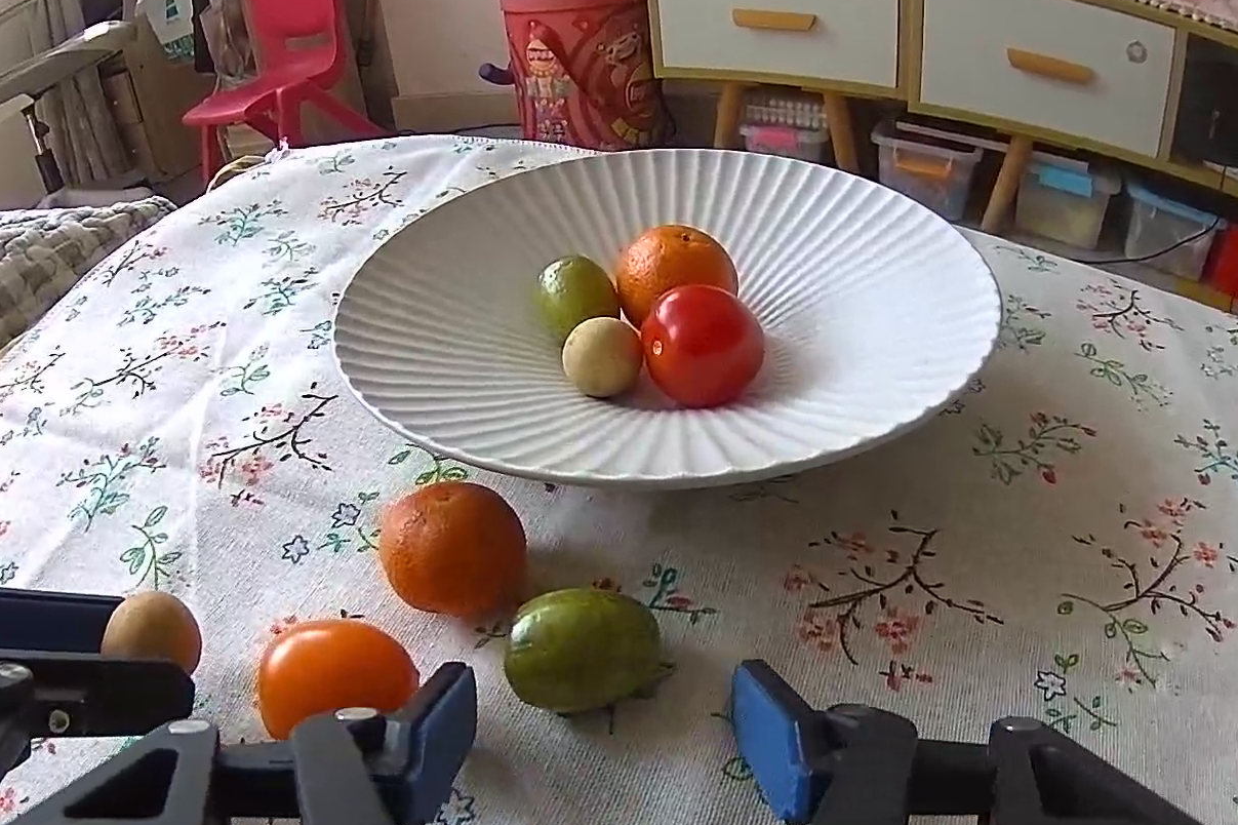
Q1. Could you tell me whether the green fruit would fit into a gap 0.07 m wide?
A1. yes

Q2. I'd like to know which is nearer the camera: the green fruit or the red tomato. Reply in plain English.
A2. The green fruit sits closer.

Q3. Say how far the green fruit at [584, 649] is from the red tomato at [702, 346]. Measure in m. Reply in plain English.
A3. They're about 0.102 m apart.

